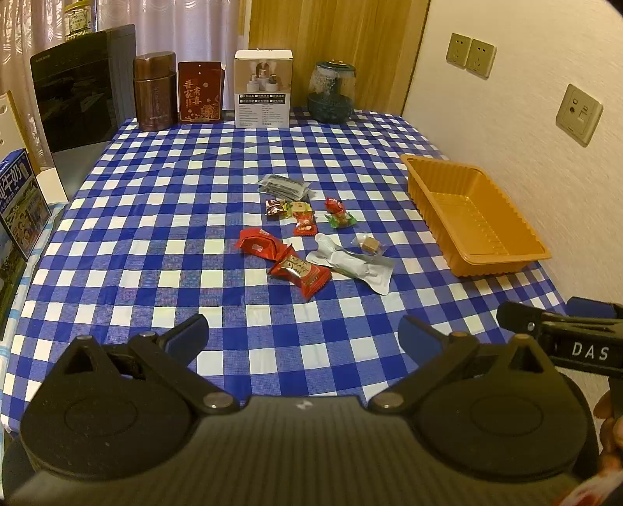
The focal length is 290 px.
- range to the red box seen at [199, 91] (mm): 611
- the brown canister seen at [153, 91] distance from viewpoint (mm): 565
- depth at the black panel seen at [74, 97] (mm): 629
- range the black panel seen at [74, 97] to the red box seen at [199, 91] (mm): 500
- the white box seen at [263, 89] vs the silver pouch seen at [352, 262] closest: silver pouch
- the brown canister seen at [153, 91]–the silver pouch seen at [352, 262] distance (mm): 612
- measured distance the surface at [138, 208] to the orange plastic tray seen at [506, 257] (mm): 580
